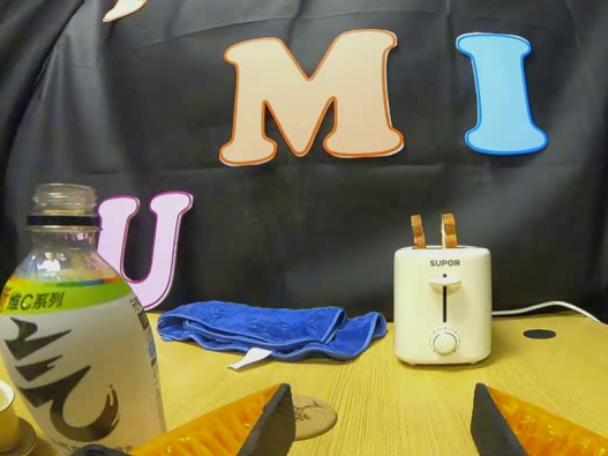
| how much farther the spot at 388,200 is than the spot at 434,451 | 48 cm |
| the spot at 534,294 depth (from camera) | 61 cm |
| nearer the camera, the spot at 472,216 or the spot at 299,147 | the spot at 472,216 |
